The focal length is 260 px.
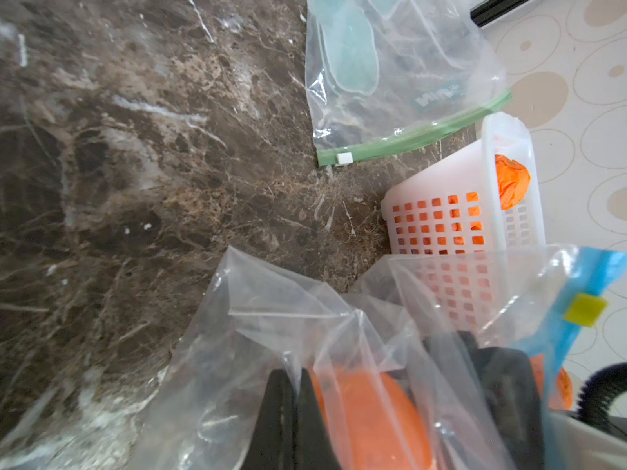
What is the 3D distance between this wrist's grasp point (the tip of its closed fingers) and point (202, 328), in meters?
0.070

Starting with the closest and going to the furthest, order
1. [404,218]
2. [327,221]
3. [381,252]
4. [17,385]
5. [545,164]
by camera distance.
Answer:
[17,385]
[327,221]
[404,218]
[381,252]
[545,164]

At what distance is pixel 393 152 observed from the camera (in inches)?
9.98

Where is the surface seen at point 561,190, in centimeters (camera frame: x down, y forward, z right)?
(-8.6, 59.0, 50.1)

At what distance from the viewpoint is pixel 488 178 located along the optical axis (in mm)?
191

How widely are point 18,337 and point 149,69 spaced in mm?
129

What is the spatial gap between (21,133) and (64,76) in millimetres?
30

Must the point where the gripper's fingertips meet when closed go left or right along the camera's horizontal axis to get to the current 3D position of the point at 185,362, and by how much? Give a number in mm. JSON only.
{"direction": "left", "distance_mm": 58}

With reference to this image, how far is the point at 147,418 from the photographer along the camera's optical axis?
0.390ft

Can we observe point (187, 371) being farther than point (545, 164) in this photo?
No

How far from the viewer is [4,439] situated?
85 millimetres

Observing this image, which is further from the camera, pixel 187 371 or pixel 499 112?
pixel 499 112

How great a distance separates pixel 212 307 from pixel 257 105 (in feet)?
0.426

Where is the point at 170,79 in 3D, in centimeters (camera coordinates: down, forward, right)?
(-8.1, 13.8, -8.0)

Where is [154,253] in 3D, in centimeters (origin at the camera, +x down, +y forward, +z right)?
(0.9, 12.7, -8.1)

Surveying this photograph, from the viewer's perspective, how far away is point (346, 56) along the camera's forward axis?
0.831 ft

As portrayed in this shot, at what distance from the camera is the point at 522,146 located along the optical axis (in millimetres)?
367

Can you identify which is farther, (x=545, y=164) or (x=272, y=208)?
(x=545, y=164)

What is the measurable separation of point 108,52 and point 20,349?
12.8 cm

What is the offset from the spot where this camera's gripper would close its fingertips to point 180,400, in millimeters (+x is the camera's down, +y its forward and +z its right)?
(30, 34, -59)

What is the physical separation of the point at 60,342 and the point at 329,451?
113 mm

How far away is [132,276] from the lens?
119 millimetres

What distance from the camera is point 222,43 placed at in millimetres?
164

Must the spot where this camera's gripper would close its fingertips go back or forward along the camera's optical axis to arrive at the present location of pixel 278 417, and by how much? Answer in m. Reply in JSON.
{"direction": "back", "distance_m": 0.024}

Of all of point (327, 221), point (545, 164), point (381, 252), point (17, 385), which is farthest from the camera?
point (545, 164)

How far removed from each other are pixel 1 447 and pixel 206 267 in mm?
97

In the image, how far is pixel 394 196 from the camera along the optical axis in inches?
10.62
